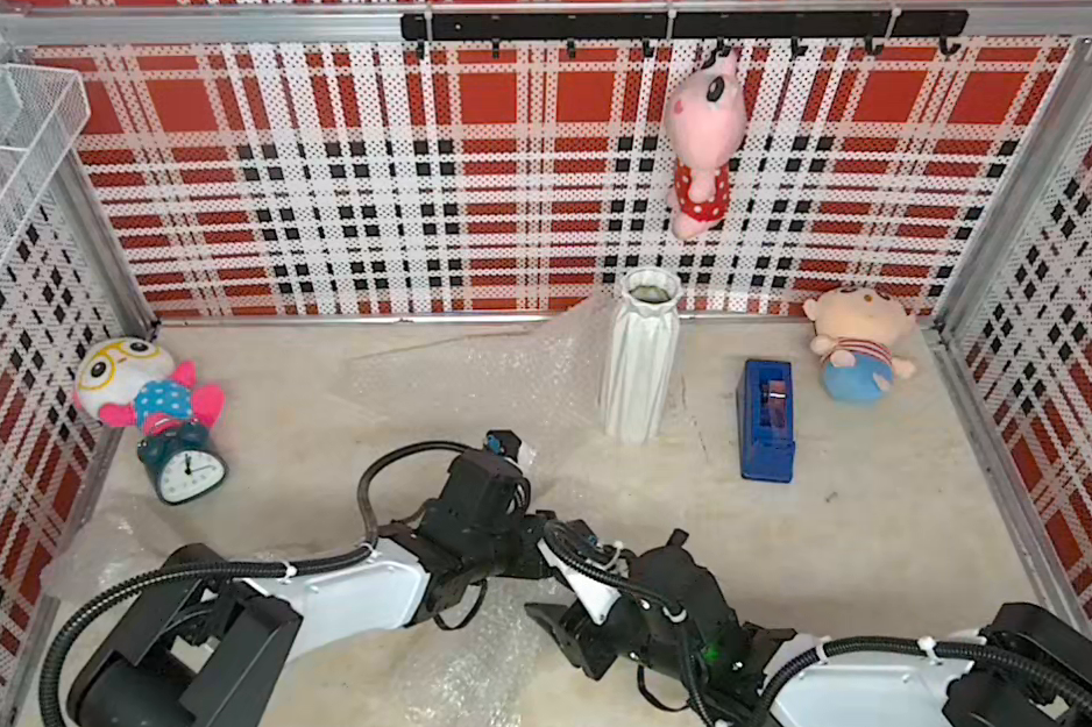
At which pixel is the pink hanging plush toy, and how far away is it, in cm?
(703, 148), 93.9 cm
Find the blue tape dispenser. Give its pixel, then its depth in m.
(768, 449), 1.022 m
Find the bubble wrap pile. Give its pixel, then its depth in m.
(540, 385), 1.101 m
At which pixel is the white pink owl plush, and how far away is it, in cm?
(127, 383), 107.9 cm
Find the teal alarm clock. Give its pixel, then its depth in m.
(184, 463), 1.015 m
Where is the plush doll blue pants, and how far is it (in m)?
(859, 335), 1.143 m
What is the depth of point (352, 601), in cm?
60.2
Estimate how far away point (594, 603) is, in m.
0.77
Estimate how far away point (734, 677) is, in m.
0.67
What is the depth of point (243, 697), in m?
0.48
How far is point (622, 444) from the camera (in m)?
1.10
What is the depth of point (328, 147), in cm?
106.7
